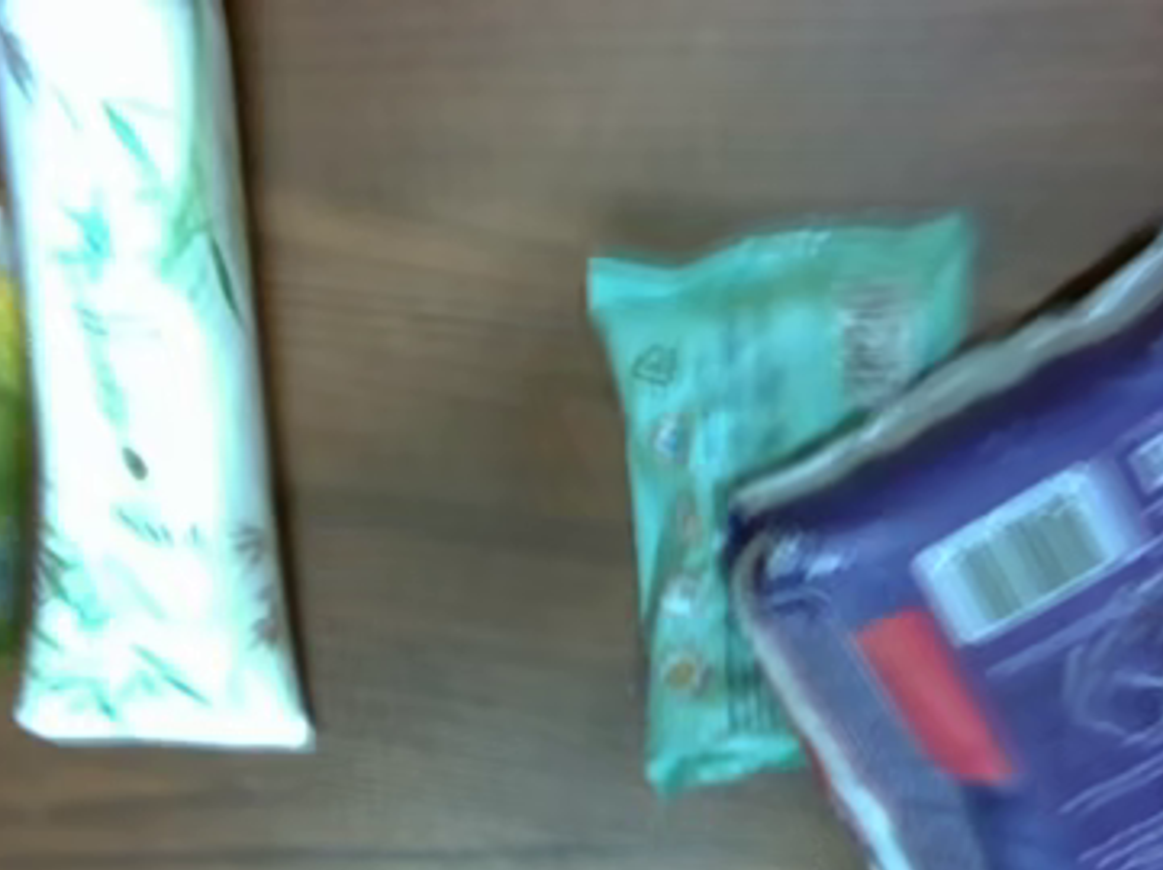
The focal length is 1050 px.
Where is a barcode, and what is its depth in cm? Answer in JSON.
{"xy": [1055, 536], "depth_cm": 17.7}
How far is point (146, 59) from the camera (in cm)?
21.2
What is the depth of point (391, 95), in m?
0.24
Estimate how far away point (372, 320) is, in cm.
26.0
